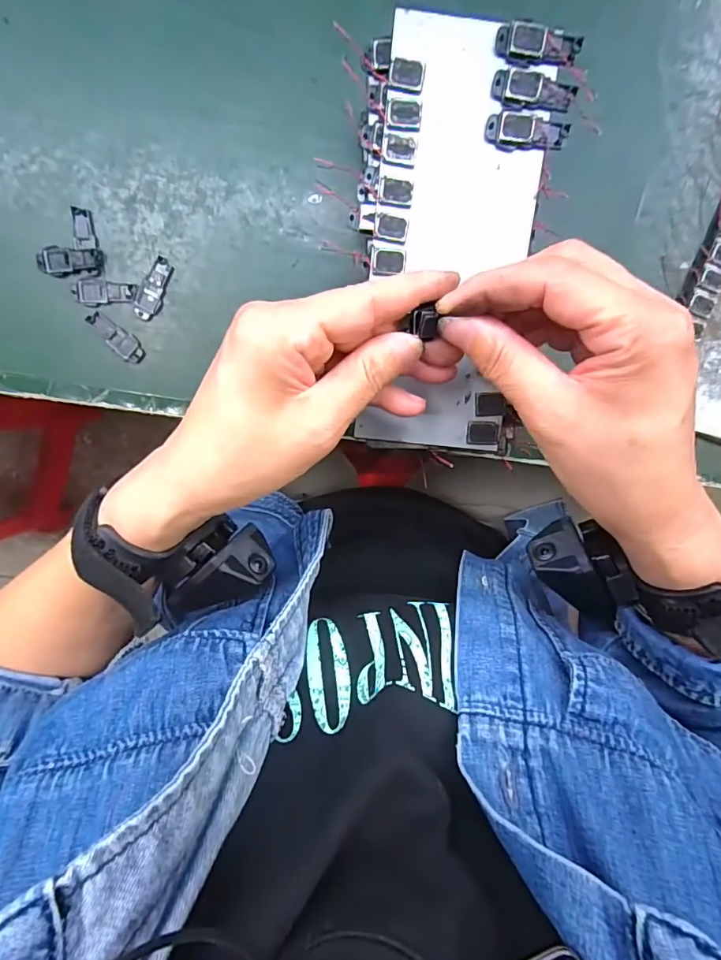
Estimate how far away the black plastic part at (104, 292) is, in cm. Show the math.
Endpoints: (71, 291), (137, 291)
Actual size ≈ 4.2 cm
Size in the image = 137 - 71 = 66 px
Focal length ≈ 480 px
Depth = focal length · actual size / size in the image = 480 · 4.2 / 66 = 30.5 cm
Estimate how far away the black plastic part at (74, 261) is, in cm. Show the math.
Endpoints: (36, 260), (104, 265)
Actual size ≈ 4.4 cm
Size in the image = √((104 - 36)² + (265 - 260)²) = 68 px
Depth = focal length · actual size / size in the image = 480 · 4.4 / 68 = 31.1 cm
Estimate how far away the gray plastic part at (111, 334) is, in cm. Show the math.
Endpoints: (88, 315), (142, 361)
Actual size ≈ 4.7 cm
Size in the image = √((142 - 88)² + (361 - 315)²) = 71 px
Depth = focal length · actual size / size in the image = 480 · 4.7 / 71 = 31.8 cm
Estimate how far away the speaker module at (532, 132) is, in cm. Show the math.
Endpoints: (484, 127), (567, 136)
Actual size ≈ 4.1 cm
Size in the image = √((567 - 484)² + (136 - 127)²) = 83 px
Depth = focal length · actual size / size in the image = 480 · 4.1 / 83 = 23.7 cm
